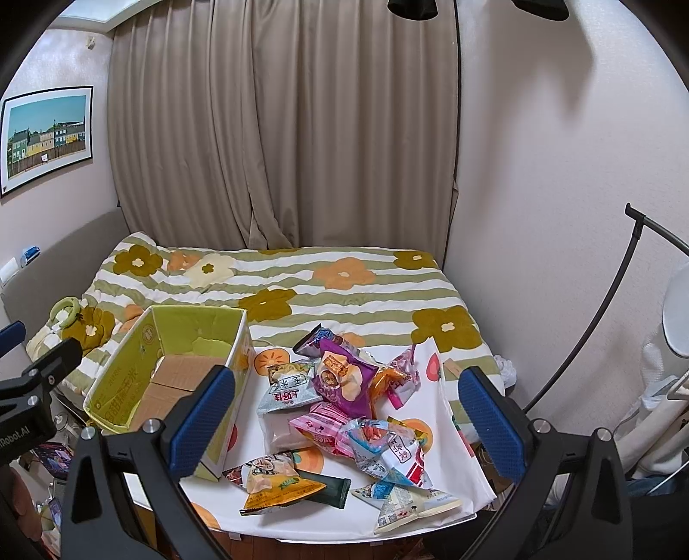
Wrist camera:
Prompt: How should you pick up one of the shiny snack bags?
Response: Grip it gently by an edge so you don't crush what's inside or burst the bag.

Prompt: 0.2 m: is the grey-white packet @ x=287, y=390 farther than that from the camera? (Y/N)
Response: Y

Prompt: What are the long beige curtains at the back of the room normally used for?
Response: Blocking light and giving privacy

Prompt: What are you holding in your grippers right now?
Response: Nothing, they're empty.

